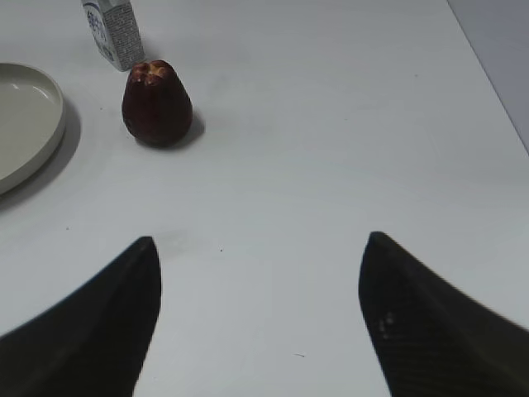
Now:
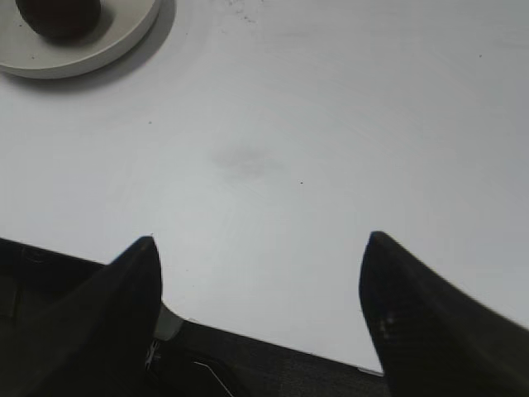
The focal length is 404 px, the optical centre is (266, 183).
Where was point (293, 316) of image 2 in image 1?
[234, 382]
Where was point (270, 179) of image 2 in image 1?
[192, 258]
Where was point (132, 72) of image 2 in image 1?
[46, 190]
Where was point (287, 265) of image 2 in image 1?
[220, 333]
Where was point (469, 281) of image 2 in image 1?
hidden
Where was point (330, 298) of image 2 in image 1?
[266, 355]
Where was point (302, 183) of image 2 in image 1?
[222, 254]
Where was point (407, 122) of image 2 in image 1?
[302, 186]
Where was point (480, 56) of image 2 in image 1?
[346, 126]
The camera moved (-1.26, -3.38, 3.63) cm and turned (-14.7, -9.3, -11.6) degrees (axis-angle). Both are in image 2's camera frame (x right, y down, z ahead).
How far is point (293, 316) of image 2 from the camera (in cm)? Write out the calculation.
Match in image 1: (234, 382)
Lens distortion: small
With the camera's turn undone = (234, 382) rotated by (14.7, 9.3, 11.6) degrees = (274, 262)
Parallax in y = 262 − 316 = -54 px
Pixels from centre = 262 − 183 = 79 px
Depth = (focal length × move down − pixels from centre × move ahead) ÷ parallax = (404 × (-3.38) − 79 × 3.63) ÷ (-54) = (-1365.52 − 286.77) ÷ (-54) = -1652.29 ÷ (-54) = 30.6 cm
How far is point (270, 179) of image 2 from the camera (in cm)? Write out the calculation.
Match in image 1: (192, 258)
Lens distortion: small
With the camera's turn undone = (192, 258) rotated by (14.7, 9.3, 11.6) degrees = (256, 144)
Parallax in y = 144 − 179 = -35 px
Pixels from centre = 144 − 183 = -39 px
Depth = (focal length × move down − pixels from centre × move ahead) ÷ parallax = (404 × (-3.38) − (-39) × 3.63) ÷ (-35) = (-1365.52 − (-141.57)) ÷ (-35) = -1223.95 ÷ (-35) = 35.0 cm
